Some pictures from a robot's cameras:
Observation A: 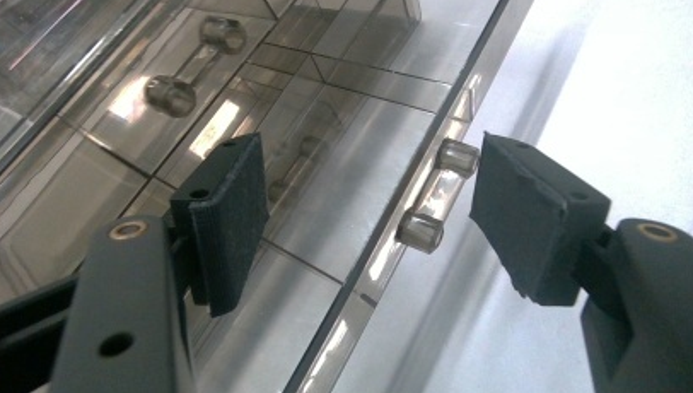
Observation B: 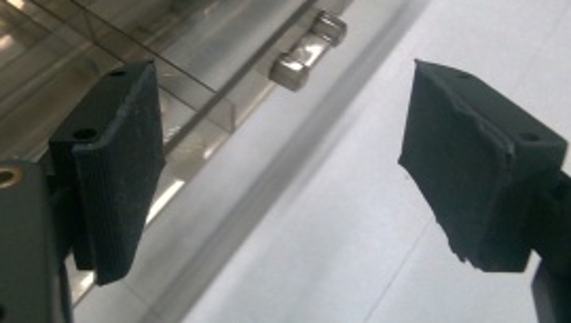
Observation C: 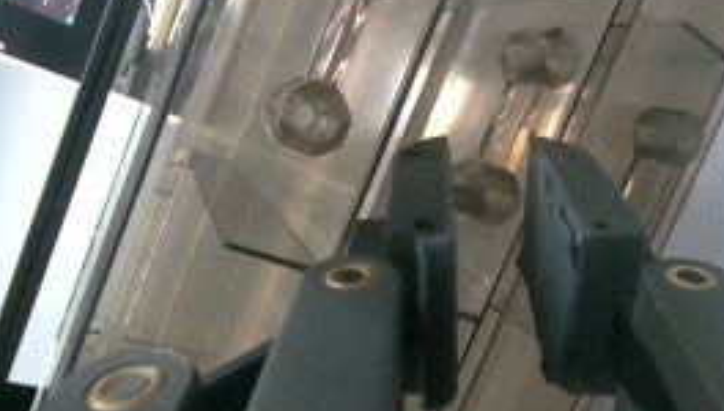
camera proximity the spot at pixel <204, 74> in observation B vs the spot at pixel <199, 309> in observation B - the spot at pixel <199, 309> in observation B
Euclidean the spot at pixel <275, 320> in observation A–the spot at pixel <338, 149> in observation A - 8.6 centimetres
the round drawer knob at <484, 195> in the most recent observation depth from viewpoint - 9.6 centimetres
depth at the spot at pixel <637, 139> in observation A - 13.9 centimetres
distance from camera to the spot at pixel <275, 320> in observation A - 15.7 centimetres
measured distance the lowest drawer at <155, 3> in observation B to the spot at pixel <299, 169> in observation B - 9.4 centimetres
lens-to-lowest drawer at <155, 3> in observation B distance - 19.0 centimetres
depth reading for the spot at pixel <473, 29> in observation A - 19.1 centimetres
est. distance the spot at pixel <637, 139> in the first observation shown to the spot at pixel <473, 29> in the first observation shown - 9.4 centimetres
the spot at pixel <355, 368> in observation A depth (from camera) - 13.8 centimetres
